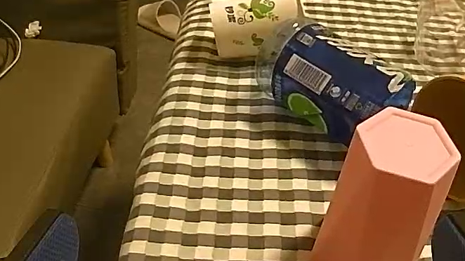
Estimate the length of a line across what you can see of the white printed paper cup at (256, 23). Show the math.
Real size ≈ 8.1 cm
Endpoints: (213, 36), (303, 10)
Size in the image = √((303 − 213)² + (36 − 10)²) = 94 px
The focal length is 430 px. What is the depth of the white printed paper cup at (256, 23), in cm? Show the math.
Depth = focal length × real size ÷ size in the image = 430 × 8.1 ÷ 94 = 37.1 cm
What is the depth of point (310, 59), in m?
0.308
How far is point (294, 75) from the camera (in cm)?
31.1
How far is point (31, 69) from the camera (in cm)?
73.1
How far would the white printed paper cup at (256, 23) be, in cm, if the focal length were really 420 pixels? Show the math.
Depth = focal length × real size ÷ size in the image = 420 × 8.1 ÷ 94 = 36.2 cm
